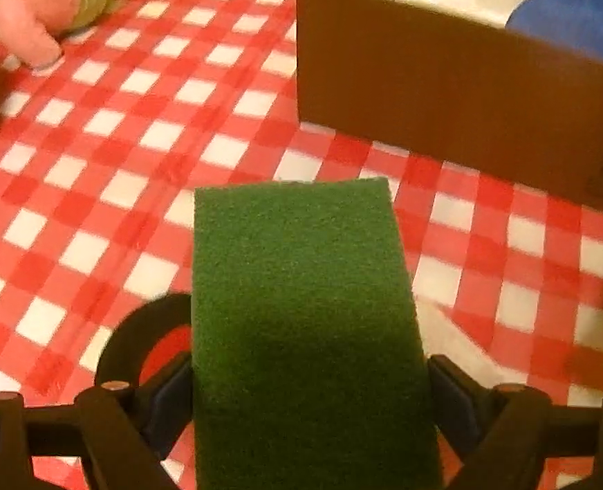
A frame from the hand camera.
[request] Tell me how far it is between pixel <529, 232> and pixel <438, 131>. Use cm. Roughly is fine. Reply in plain English.
[reply] Best guess: 9 cm.
[request] What depth would a depth sensor at the camera report for pixel <529, 232> (cm)? Roughly is fine. Reply in plain English.
[reply] 32 cm from the camera.
[request] Estimate depth: pixel <298, 228>. Use cm. Roughly is fine. Reply in plain English.
[reply] It's 16 cm away.
[request] How long would a straight line from pixel <109, 64> to pixel <70, 311> be (cm)? Roughly is fine. Reply in plain English.
[reply] Close to 25 cm.
[request] depth check: pixel <438, 131> beyond pixel <538, 444>?
[reply] Yes.
[request] Camera distance of pixel <70, 311> (cm)? Roughly is fine. Reply in plain English.
[reply] It's 29 cm away.
